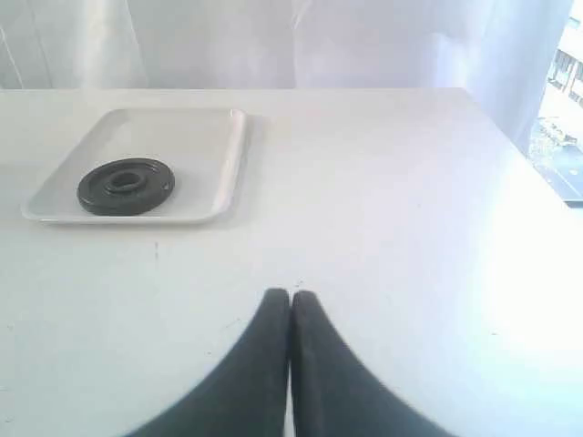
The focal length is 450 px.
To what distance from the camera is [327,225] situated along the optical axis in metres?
0.409

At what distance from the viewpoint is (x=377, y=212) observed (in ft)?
1.393

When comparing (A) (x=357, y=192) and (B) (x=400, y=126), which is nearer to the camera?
(A) (x=357, y=192)

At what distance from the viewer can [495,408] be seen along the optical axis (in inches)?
10.40

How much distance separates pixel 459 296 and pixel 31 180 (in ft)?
1.442

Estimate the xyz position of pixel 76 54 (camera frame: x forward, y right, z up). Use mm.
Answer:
(686, -324, 217)

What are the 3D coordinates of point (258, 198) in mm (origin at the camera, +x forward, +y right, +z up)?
(450, -32, -1)

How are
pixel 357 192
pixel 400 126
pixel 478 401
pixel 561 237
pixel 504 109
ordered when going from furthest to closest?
pixel 504 109 > pixel 400 126 > pixel 357 192 > pixel 561 237 > pixel 478 401

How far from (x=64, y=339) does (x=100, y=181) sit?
18.6 cm

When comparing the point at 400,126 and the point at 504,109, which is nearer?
the point at 400,126

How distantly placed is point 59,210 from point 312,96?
0.382 m

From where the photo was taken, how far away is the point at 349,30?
0.648 m

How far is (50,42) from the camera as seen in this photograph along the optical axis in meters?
0.677

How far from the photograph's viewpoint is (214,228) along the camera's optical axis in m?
0.410

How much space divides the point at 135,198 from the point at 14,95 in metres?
0.417

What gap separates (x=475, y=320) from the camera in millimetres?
317

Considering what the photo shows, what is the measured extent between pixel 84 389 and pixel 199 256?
130 mm

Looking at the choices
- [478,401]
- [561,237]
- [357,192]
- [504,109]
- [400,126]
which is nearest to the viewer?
[478,401]

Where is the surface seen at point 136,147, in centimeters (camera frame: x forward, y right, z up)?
(54.3, -18.6, 6.0)

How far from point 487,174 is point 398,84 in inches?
10.47

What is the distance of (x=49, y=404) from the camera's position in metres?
0.273

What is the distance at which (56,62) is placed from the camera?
695 millimetres
